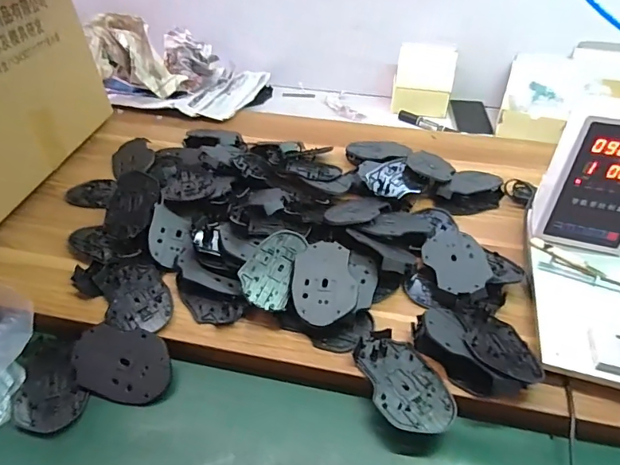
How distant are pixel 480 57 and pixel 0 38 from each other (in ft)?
3.015

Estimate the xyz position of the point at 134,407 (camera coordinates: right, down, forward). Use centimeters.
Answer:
(-18.2, 18.1, 45.5)

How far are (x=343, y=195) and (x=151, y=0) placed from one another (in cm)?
64.5

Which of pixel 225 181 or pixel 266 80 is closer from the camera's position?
pixel 225 181

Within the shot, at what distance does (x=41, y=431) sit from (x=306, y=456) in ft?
0.865

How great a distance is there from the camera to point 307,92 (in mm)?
1104

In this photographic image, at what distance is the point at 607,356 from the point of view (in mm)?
450

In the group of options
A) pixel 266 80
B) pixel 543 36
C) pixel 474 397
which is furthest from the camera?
pixel 266 80

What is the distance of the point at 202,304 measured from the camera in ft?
1.719

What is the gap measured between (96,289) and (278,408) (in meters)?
0.265

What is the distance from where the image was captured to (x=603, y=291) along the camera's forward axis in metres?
0.531

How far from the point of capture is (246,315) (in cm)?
51.6

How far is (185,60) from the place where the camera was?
39.11 inches

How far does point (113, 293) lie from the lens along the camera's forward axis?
0.529 m

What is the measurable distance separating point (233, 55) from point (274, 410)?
885 millimetres

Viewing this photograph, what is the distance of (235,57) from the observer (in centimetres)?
107.5

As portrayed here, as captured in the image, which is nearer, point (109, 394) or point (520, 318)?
point (109, 394)

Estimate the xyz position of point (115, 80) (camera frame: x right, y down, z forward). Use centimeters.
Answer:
(-43.6, -34.0, 98.3)

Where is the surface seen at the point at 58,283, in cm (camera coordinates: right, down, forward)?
(-31.2, 6.3, 54.4)

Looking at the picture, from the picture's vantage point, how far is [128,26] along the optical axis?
0.954 metres

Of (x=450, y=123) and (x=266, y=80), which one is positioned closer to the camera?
(x=450, y=123)

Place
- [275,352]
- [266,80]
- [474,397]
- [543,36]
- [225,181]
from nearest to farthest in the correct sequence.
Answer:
[474,397]
[275,352]
[225,181]
[543,36]
[266,80]

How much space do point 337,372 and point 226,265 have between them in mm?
182
